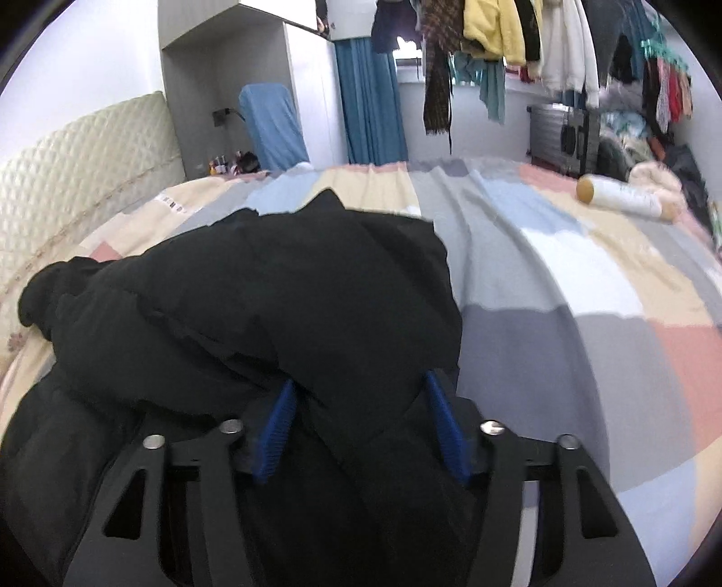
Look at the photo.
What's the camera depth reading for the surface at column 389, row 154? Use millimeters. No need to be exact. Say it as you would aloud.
one thousand seven hundred eighty-five millimetres
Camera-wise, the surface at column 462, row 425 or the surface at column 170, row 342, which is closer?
the surface at column 462, row 425
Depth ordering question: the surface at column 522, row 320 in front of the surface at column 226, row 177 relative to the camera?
yep
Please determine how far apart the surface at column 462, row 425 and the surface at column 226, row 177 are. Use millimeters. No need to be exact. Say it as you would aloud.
one thousand one millimetres
